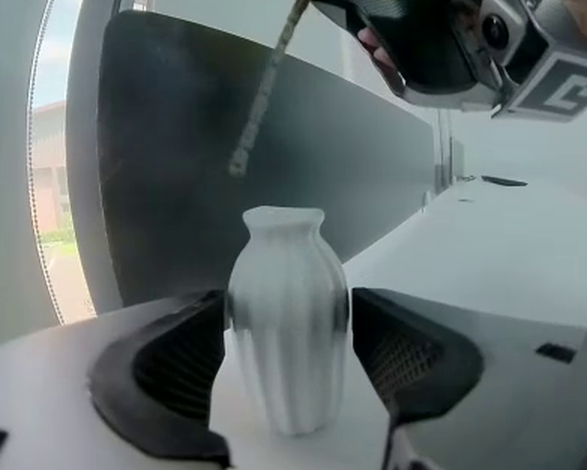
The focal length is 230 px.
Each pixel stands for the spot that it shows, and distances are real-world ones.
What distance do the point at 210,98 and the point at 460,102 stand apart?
161 mm

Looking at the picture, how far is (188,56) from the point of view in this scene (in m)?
0.104

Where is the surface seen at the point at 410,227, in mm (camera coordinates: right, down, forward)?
(248, -9, 456)

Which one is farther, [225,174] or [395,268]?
[395,268]

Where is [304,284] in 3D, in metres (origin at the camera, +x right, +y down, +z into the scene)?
(0.004, 0.018, 0.085)

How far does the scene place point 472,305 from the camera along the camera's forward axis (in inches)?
7.46

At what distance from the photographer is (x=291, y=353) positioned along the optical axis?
88 mm

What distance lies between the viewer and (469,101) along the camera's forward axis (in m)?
0.102

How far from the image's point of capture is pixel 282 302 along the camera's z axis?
8.4 cm

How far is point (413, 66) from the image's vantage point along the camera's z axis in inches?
3.87

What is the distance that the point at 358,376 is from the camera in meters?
0.148

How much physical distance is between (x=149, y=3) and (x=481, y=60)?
1.518 feet

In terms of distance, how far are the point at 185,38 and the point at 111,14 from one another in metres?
0.369

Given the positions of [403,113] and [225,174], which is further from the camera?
[403,113]

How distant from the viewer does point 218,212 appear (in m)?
0.145

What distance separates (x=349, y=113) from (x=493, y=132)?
1808 millimetres

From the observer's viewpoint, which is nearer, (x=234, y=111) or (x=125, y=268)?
(x=125, y=268)

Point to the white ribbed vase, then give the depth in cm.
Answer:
(285,317), 8.5 cm
